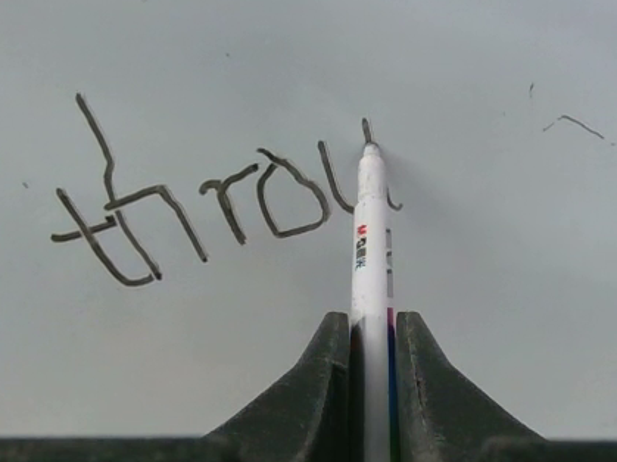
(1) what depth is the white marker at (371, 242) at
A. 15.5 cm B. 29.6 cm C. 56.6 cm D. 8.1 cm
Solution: A.
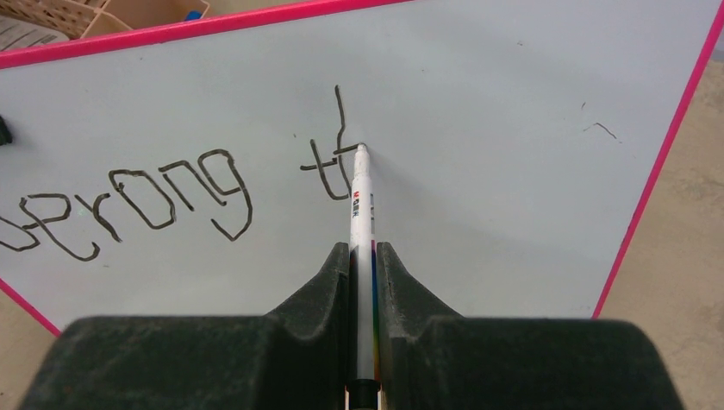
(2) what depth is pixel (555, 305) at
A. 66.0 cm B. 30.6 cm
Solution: B.
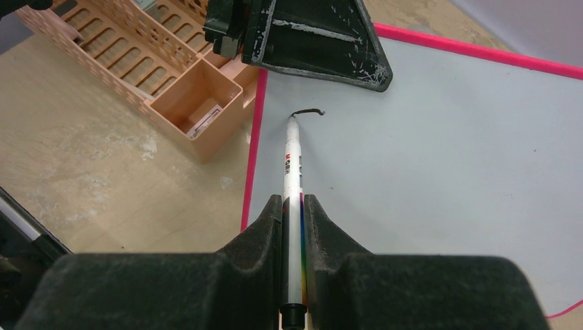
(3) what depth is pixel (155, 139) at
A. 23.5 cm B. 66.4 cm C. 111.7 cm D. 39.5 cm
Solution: D.
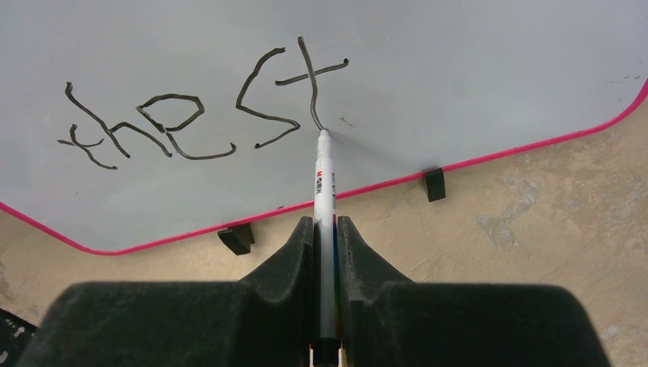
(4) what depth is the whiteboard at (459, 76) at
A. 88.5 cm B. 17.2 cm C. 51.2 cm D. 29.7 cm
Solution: B.
